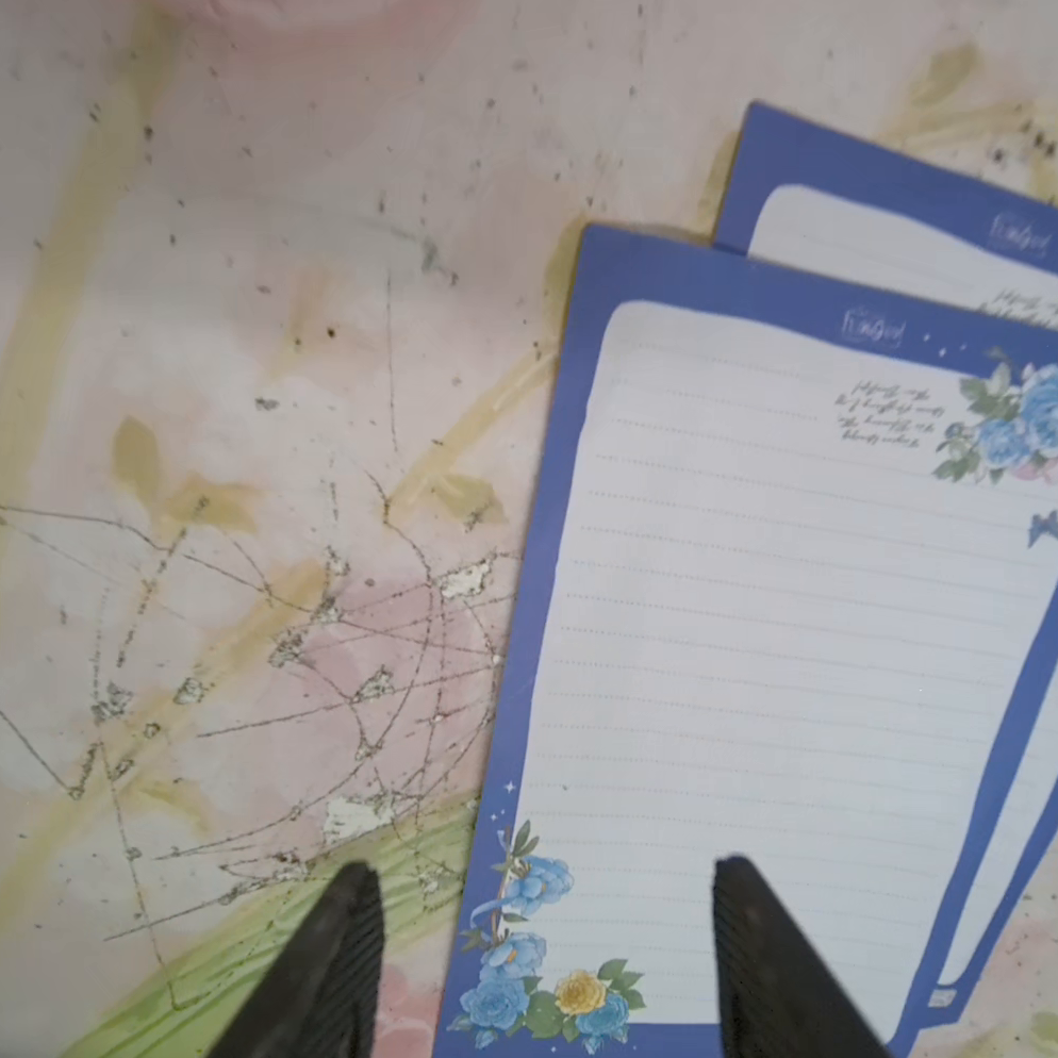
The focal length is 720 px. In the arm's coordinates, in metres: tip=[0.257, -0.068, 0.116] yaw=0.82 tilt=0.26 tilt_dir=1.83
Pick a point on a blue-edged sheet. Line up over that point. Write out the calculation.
Blue-edged sheet: pixel (833, 473)
Spot straight below the gripper: (494, 598)
Gap right in the image ≈ 0.093 m
Gap up in the image ≈ 0.029 m
Image right, in the arm's axes = (cos(yaw), sin(yaw)) = (cos(0.82), sin(0.82)) = (0.682, 0.731)
Image up, in the arm's axes = (-sin(yaw), cos(yaw)) = (-0.731, 0.682)
Move = gap right · image right + gap up · image up = 0.093 · (0.682, 0.731) + 0.029 · (-0.731, 0.682) = (0.042, 0.088) m
Goal = tip + move = (0.257, -0.068) + (0.042, 0.088) = (0.299, 0.020) m
Length of the move = √(0.042² + 0.088²) = 0.098 m
Lined up before moving (within 0.02 m)? 0.098 ≥ 0.02, so no
